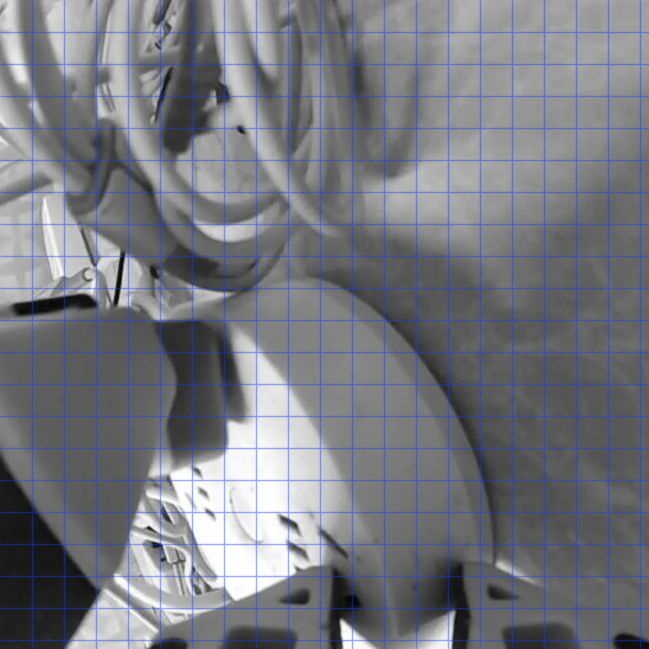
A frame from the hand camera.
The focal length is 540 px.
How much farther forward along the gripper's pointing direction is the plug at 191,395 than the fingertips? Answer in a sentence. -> In the pointing direction, the distance still to close between the jaws and the plug at 191,395 is 1.6 centimetres.
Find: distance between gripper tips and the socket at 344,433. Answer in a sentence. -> Measured at the fingertips, my distance to the socket at 344,433 is 3.0 centimetres.
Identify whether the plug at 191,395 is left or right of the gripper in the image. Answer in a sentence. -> Aligning the TCP with the plug at 191,395 requires a shift to the left.
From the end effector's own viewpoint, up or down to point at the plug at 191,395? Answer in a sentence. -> In image space, the end effector points at the plug at 191,395 after moving up.
